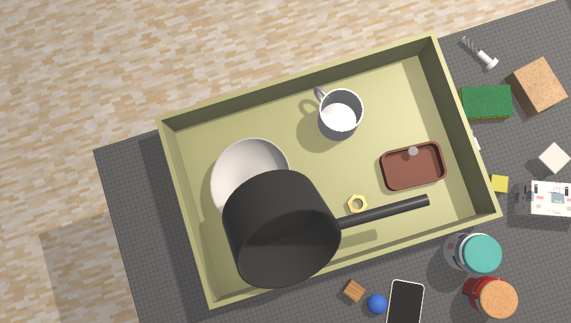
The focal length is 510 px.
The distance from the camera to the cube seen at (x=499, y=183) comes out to 108.4cm.
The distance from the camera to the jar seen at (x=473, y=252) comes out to 96.7cm.
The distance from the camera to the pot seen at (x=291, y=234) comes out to 105.4cm.
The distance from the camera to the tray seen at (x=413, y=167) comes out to 112.3cm.
